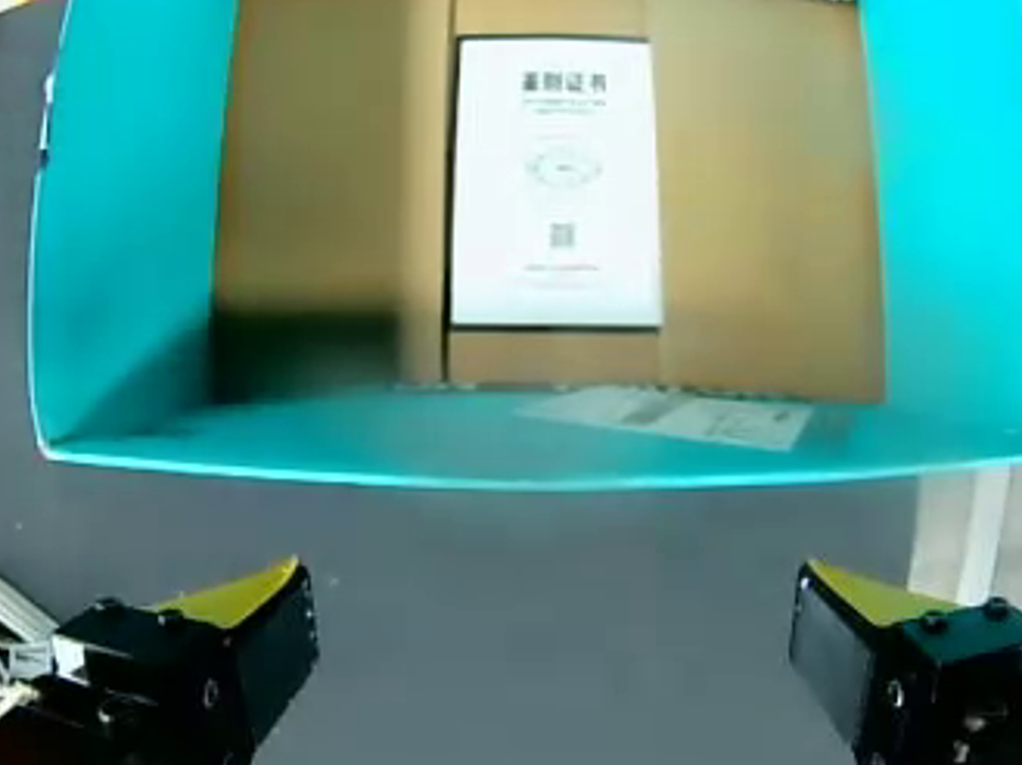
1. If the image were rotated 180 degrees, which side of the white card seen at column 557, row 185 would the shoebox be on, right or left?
right
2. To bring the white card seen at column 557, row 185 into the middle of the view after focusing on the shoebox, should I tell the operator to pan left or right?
right
